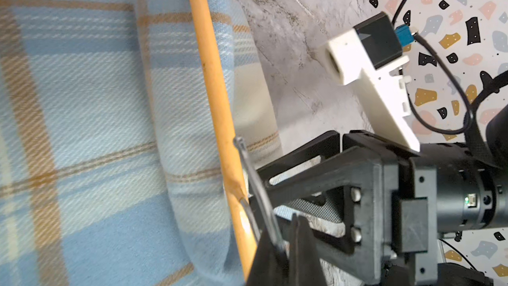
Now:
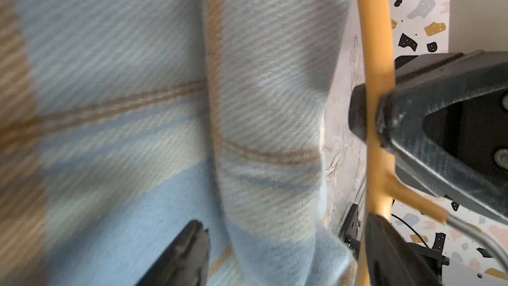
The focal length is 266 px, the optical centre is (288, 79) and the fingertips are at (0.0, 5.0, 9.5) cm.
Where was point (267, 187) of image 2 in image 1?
[191, 198]
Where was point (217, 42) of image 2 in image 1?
[153, 115]
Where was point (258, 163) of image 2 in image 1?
[182, 183]
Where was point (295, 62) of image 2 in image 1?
[193, 117]
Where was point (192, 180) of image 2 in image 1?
[155, 205]
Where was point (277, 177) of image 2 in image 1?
[196, 190]
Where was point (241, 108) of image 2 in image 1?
[167, 150]
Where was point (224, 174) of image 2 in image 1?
[171, 197]
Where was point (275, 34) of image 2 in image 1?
[178, 103]
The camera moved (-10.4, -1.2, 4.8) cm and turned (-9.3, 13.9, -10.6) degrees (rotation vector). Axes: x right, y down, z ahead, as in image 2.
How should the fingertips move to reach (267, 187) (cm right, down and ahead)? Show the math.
Match in image 1: (191, 198)
Lens distortion: small
Without the rotation = (191, 198) rotated by (9.3, -13.9, 10.6) degrees = (98, 135)
Parallax in x = 98 - 267 = -169 px
Pixels from centre = 98 - 288 = -190 px
Depth = (focal length * move right - pixels from centre * move ahead) / parallax = (266 * (-10.4) - (-190) * 4.8) / (-169) = (-2766.4 - (-912)) / (-169) = -1854.4 / (-169) = 11.0 cm
Right of the camera ≈ -0.9 cm
Down from the camera ≈ 4.2 cm
Offset = (right, down, depth) - fingertips = (-0.9, 4.2, 11.0) - (0.0, 5.0, 9.5) = (-0.9, -0.8, 1.5) cm
Between the fingers? no
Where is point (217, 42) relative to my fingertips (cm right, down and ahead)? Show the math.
Match in image 1: (153, 115)
Lens distortion: small
Without the rotation = (153, 115) rotated by (9.3, -13.9, 10.6) degrees = (58, 38)
Parallax in x = 58 - 217 = -159 px
Pixels from centre = 58 - 288 = -230 px
Depth = (focal length * move right - pixels from centre * move ahead) / parallax = (266 * (-10.4) - (-230) * 4.8) / (-159) = (-2766.4 - (-1104)) / (-159) = -1662.4 / (-159) = 10.5 cm
Right of the camera = (x - centre x) * depth / focal length = (217 - 288) * 10.5 / 266 = -2.8 cm
Down from the camera = (y - centre y) * depth / focal length = (42 - 79) * 10.5 / 266 = -1.5 cm
Offset = (right, down, depth) - fingertips = (-2.8, -1.5, 10.5) - (0.0, 5.0, 9.5) = (-2.8, -6.5, 1.0) cm
Between the fingers? no
